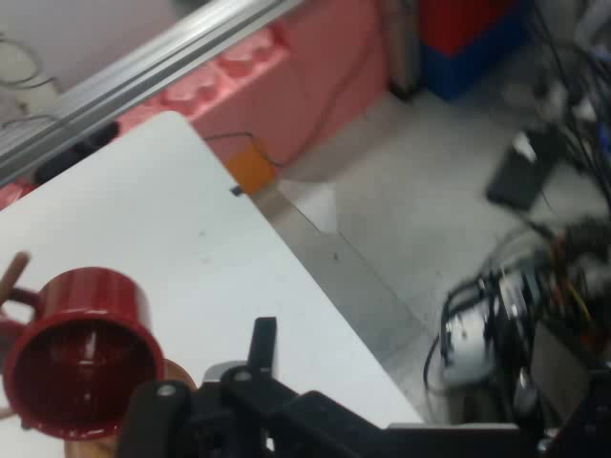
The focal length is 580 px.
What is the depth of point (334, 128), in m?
1.52
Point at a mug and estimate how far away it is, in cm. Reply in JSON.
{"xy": [77, 362], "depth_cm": 44.9}
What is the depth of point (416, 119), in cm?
152.4
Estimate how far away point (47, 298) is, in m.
0.39
